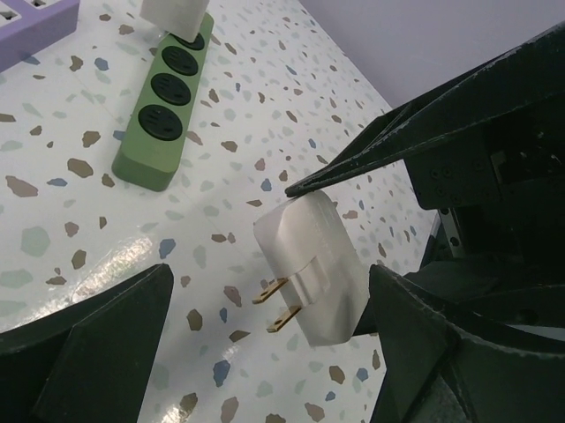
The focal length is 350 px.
The direction the green power strip must move sideways to be horizontally centred in the image is right.
Pushing the plug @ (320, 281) to the green power strip moves it, in depth from the camera, farther
The green power strip, compared to the plug, appears on the left side in the image.
